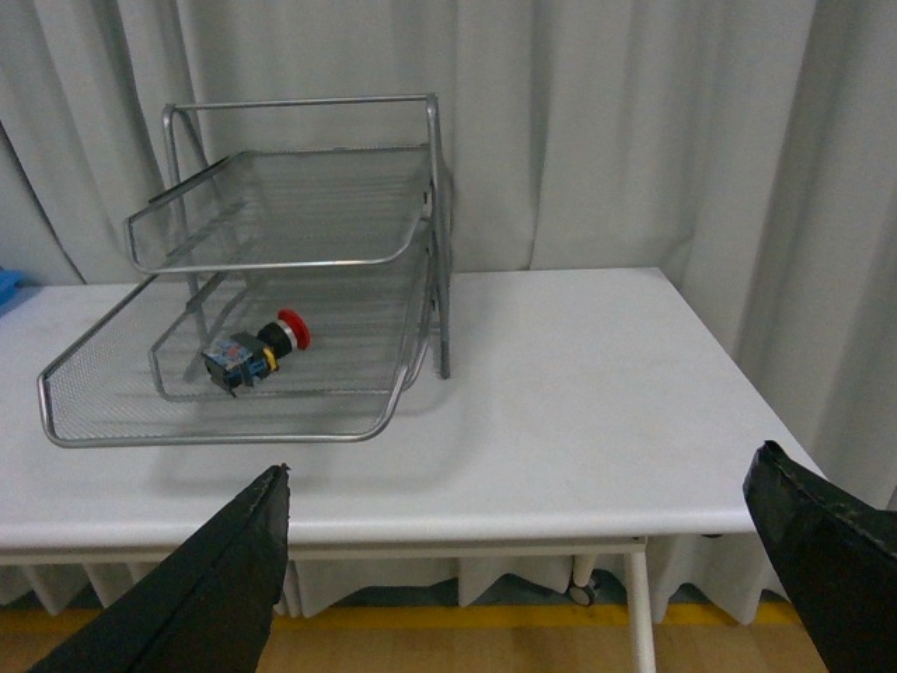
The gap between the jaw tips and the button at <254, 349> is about 0.365 m.
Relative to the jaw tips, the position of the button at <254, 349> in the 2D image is higher.
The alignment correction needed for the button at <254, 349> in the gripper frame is 0.159 m to the left and 0.150 m down.
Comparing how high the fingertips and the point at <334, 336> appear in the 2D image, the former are lower.
